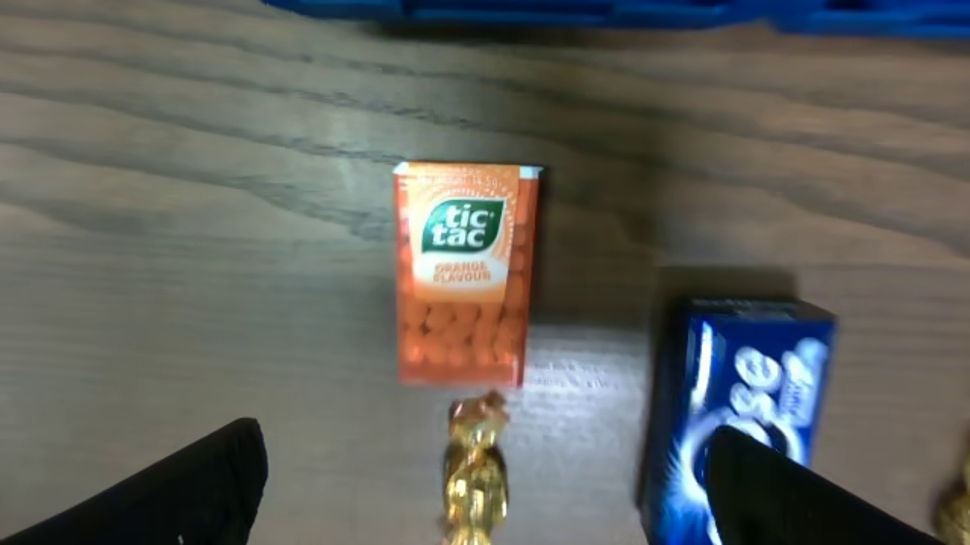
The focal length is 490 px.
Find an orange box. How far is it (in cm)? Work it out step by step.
Position in the image: (466, 203)
Endpoints: (461, 383), (467, 163)
Span in the image = √((467 − 461)² + (383 − 163)²) = 220 px
Actual span ≈ 6.4 cm
Depth = focal length × actual span ÷ span in the image = 490 × 6.4 ÷ 220 = 14.3 cm
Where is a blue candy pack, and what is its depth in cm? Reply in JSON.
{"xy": [746, 353], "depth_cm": 13.0}
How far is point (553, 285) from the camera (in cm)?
15.0
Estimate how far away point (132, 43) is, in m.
0.139
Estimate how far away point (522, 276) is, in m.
0.136
